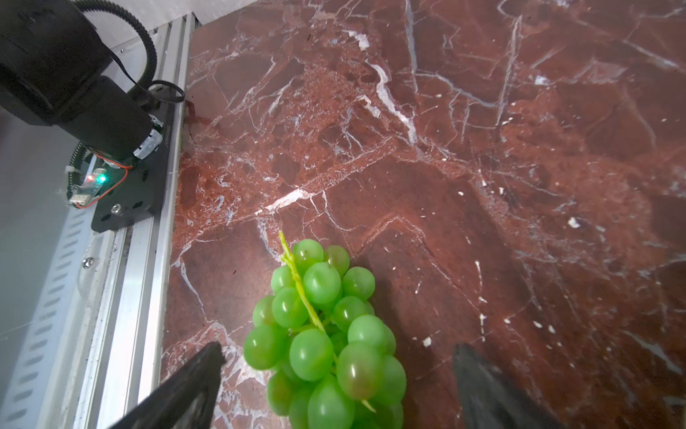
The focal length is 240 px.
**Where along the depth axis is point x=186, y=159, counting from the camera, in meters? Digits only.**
0.266

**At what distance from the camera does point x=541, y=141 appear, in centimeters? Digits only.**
17.8

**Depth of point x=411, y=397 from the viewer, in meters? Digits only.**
0.130

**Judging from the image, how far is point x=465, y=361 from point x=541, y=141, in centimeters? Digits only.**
17.3

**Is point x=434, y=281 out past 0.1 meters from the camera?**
yes

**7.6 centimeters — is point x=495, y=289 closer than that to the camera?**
no

